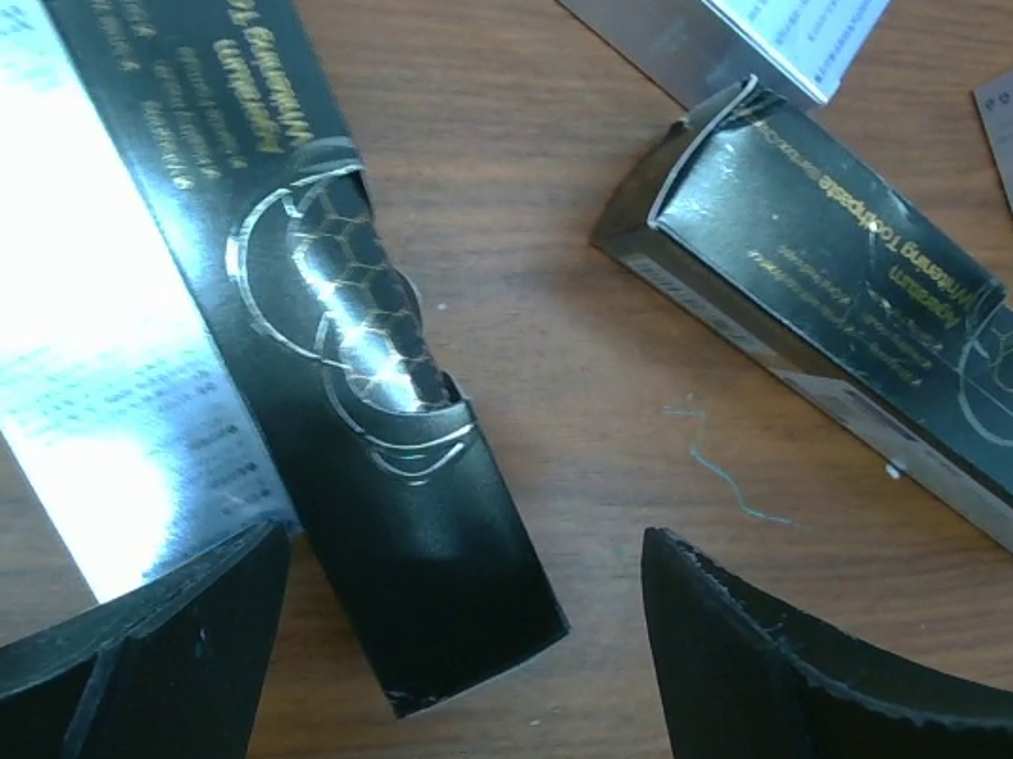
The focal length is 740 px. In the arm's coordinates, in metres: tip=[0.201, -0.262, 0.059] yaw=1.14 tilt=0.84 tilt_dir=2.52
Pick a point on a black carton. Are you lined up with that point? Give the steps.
Black carton: pixel (751, 218)
Going straight down, the gripper lands at: (460, 552)
Error right in the image ≈ 0.063 m
Error up in the image ≈ 0.070 m
Image right, in the arm's axes = (cos(yaw), sin(yaw)) = (cos(1.14), sin(1.14)) = (0.418, 0.909)
Image up, in the arm's axes = (-sin(yaw), cos(yaw)) = (-0.909, 0.418)
Move = error right · image right + error up · image up = 0.063 · (0.418, 0.909) + 0.070 · (-0.909, 0.418) = (-0.037, 0.087) m
Goal = tip + move = (0.201, -0.262) + (-0.037, 0.087) = (0.164, -0.175) m
Distance to move = √((-0.037)² + 0.087²) = 0.095 m
Lined up (within 0.02 m)? 0.095 ≥ 0.02, so no
